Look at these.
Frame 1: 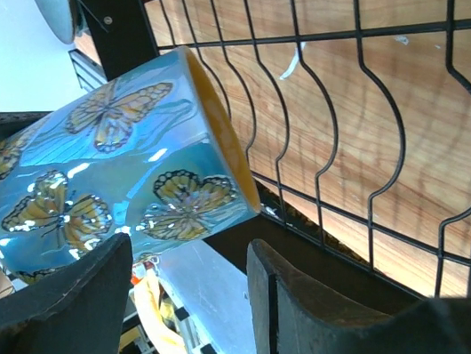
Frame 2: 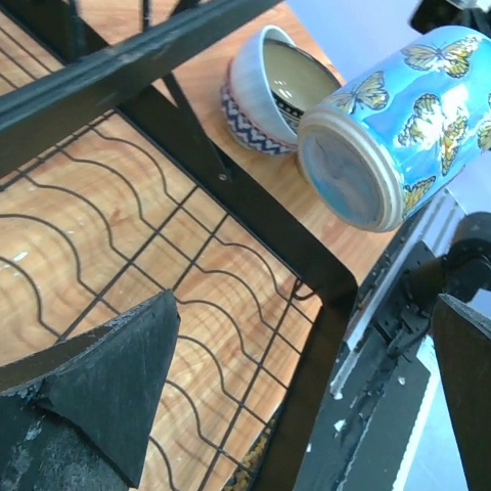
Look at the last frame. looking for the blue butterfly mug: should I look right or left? right
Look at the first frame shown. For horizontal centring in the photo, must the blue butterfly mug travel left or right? right
